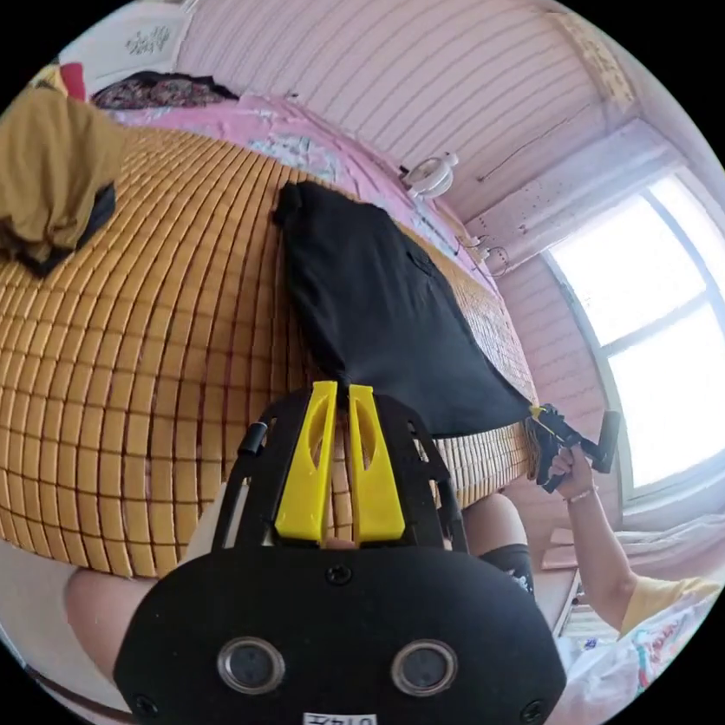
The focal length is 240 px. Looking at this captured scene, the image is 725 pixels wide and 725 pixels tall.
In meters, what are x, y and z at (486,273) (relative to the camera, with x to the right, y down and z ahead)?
(0.707, -0.511, 1.246)

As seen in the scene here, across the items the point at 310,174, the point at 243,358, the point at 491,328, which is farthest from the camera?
the point at 491,328

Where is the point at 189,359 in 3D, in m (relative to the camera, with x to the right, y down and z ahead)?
(-0.175, -0.006, 0.210)

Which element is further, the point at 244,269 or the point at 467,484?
the point at 467,484

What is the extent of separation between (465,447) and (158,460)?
1.588ft

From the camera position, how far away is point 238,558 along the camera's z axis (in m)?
0.041

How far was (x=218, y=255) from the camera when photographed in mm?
280

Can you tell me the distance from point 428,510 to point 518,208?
2.333 meters

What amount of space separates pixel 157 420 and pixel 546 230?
7.003 feet

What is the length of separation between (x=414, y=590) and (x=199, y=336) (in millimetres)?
275

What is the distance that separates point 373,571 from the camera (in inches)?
1.67

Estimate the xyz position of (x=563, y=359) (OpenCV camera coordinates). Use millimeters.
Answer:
(1293, -45, 1266)

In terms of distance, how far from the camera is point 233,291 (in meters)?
0.273

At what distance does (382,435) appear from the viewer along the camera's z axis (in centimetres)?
8.8

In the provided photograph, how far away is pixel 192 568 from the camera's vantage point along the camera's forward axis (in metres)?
0.036

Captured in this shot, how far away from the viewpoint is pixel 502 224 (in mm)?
1643

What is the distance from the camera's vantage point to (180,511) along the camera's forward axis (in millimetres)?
147

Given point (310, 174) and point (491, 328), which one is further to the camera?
point (491, 328)

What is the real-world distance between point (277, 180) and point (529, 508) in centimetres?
200.8

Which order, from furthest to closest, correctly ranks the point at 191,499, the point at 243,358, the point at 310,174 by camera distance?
1. the point at 310,174
2. the point at 243,358
3. the point at 191,499

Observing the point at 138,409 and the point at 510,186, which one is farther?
the point at 510,186

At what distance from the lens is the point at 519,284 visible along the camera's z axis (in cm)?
156.7

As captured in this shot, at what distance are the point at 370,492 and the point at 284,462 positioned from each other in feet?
0.099
